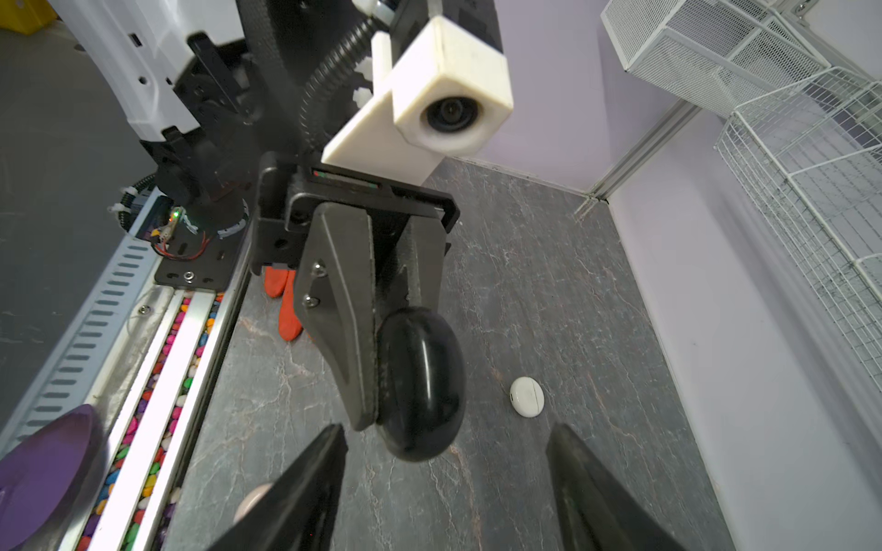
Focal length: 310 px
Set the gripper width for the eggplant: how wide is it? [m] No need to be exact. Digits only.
0.03
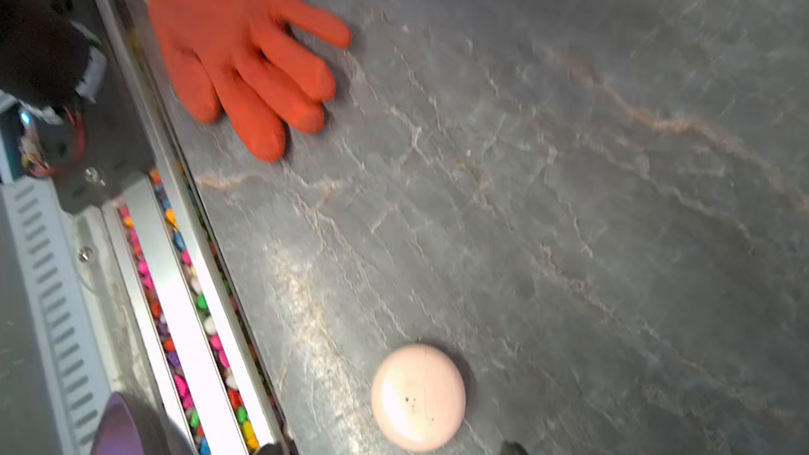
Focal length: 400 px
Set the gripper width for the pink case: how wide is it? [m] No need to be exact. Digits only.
0.05
